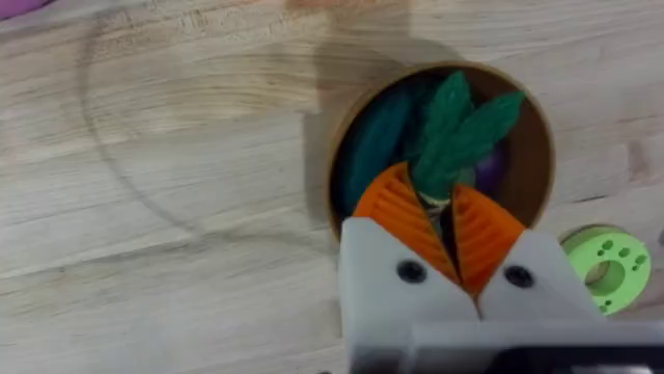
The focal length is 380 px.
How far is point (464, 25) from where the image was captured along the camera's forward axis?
0.992 ft

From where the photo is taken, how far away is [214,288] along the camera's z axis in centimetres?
33.8

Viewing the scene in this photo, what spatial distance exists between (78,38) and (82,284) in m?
0.204

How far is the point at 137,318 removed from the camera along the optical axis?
1.116 ft

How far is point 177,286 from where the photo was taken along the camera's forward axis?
13.23 inches

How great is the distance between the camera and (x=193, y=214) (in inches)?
12.74

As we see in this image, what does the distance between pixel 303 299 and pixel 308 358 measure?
0.201ft

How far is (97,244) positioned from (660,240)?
1.672 feet

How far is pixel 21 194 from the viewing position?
31.2 cm

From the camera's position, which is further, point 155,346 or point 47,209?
point 155,346

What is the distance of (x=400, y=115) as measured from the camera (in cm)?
22.8

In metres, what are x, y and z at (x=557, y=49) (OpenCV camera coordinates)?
(0.188, -0.116, 0.310)

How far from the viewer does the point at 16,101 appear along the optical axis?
29.7cm

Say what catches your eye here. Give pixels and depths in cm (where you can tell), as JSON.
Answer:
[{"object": "bucket", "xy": [540, 140], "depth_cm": 24.0}, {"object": "vegetable", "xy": [457, 129]}]

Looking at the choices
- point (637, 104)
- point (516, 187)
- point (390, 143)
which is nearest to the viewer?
point (390, 143)

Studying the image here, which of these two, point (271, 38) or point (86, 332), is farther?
point (86, 332)

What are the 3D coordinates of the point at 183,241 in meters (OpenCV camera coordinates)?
(-0.127, 0.044, 0.328)

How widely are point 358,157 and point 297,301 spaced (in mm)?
171
